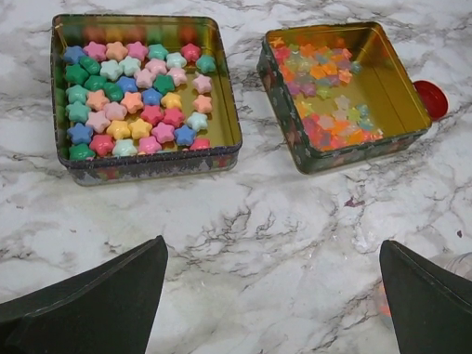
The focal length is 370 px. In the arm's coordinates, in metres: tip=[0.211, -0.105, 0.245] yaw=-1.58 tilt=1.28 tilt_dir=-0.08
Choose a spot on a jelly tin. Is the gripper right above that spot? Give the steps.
Jelly tin: pixel (72, 30)
Going straight down, the gripper lands at: (224, 311)
Error right in the picture ~ -0.188 m
Error up in the picture ~ 0.283 m
Picture right, in the arm's axes = (cos(yaw), sin(yaw)) = (cos(-1.58), sin(-1.58)) = (-0.009, -1.000)
Picture up, in the arm's axes = (-sin(yaw), cos(yaw)) = (1.000, -0.009)
Move = error right * picture right + error up * picture up = -0.188 * (-0.009, -1.000) + 0.283 * (1.000, -0.009) = (0.285, 0.185) m
New position = tip + move = (0.211, -0.105) + (0.285, 0.185) = (0.496, 0.080) m
Length of the move = sqrt(0.285**2 + 0.185**2) = 0.340 m
Lined up (within 0.02 m)? 0.340 >= 0.02, so no
